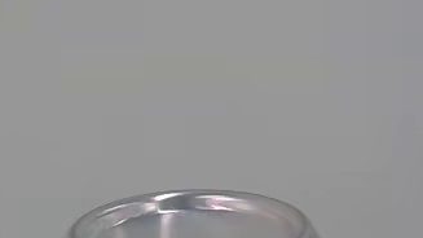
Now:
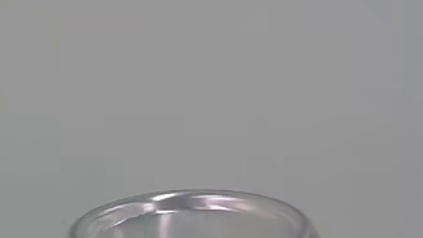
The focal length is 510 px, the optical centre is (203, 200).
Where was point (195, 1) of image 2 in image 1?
[257, 120]
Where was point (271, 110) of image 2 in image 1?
[310, 182]
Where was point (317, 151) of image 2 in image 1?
[345, 205]
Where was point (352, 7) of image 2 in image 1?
[367, 97]
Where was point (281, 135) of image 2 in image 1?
[318, 197]
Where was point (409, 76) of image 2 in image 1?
[415, 137]
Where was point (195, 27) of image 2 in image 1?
[257, 137]
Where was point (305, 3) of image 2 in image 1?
[332, 103]
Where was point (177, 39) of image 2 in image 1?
[246, 147]
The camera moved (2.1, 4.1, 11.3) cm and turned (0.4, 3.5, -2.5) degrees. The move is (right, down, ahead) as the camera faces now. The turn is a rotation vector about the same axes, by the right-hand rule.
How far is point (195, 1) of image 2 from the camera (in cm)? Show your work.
Same point in image 1: (257, 120)
Lens distortion: small
Without the rotation = (257, 120) rotated by (-0.4, -3.5, 2.5) degrees = (229, 126)
Disparity in y = 126 - 1 = 125 px
Pixels from centre = 126 - 200 = -74 px
Depth = (focal length * move down - pixels from centre * move ahead) / disparity = (510 * 4.1 - (-74) * 11.3) / 125 = (2091 - (-836.2)) / 125 = 2927.2 / 125 = 23.4 cm
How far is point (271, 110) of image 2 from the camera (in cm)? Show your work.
Same point in image 1: (310, 182)
Lens distortion: small
Without the rotation = (310, 182) rotated by (-0.4, -3.5, 2.5) degrees = (278, 190)
Disparity in y = 190 - 110 = 80 px
Pixels from centre = 190 - 200 = -10 px
Depth = (focal length * move down - pixels from centre * move ahead) / disparity = (510 * 4.1 - (-10) * 11.3) / 80 = (2091 - (-113)) / 80 = 2204 / 80 = 27.6 cm
